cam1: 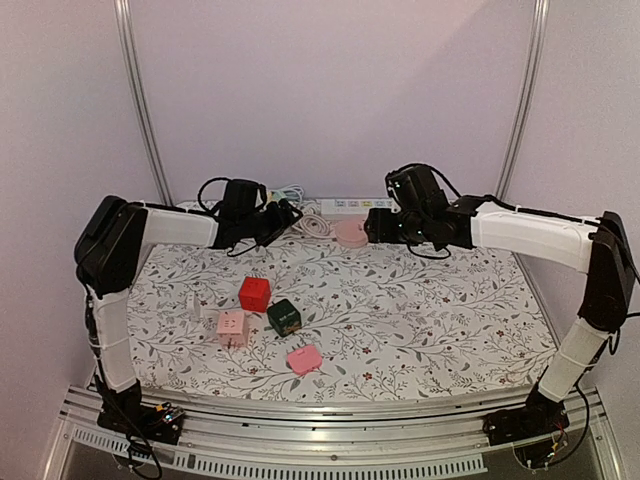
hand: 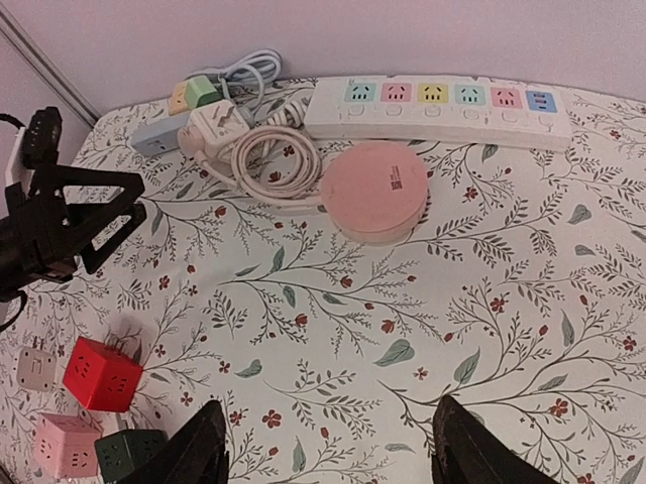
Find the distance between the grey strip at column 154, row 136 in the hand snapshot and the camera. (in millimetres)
428
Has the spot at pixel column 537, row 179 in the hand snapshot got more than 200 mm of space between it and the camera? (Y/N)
Y
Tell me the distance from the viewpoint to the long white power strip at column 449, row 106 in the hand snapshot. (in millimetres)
333
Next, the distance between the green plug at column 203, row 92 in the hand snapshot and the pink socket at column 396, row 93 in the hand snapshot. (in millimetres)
222
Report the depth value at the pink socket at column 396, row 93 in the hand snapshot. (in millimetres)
360
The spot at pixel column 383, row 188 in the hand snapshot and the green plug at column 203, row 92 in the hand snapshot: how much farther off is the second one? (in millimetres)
53
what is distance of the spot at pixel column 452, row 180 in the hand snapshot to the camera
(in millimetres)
328
